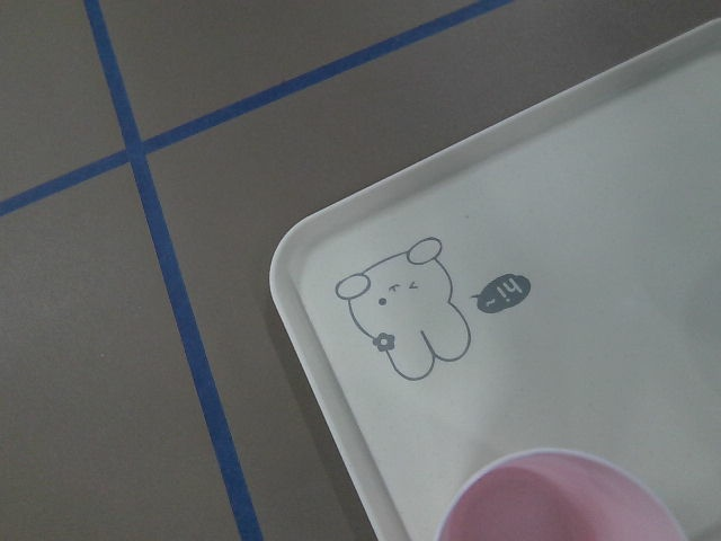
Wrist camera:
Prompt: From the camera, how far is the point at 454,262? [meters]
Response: 0.268

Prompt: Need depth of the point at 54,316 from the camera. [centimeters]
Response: 28.6

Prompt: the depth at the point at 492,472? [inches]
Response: 9.2

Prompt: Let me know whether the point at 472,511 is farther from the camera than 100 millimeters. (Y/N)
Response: Y

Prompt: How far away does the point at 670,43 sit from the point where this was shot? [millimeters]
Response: 282

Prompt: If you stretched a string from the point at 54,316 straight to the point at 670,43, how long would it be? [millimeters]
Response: 367

